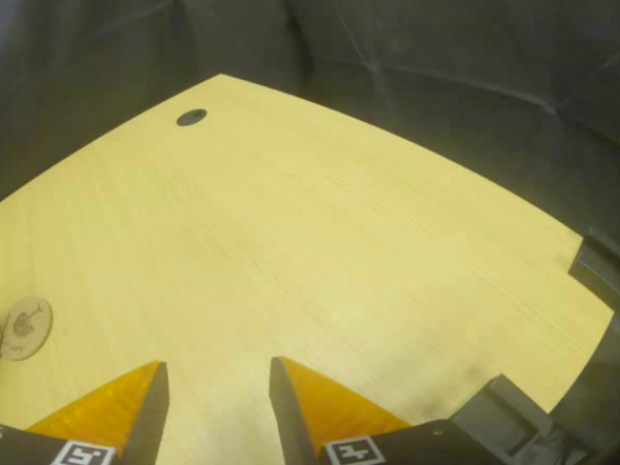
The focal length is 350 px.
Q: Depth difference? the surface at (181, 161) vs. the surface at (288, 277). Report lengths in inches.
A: 6.0
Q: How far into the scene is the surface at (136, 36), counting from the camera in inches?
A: 19.8
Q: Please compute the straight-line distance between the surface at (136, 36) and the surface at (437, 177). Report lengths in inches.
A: 24.6
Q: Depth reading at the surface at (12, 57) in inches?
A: 13.7
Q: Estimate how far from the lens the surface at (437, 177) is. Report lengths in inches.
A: 13.3
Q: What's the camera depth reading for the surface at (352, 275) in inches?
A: 10.9
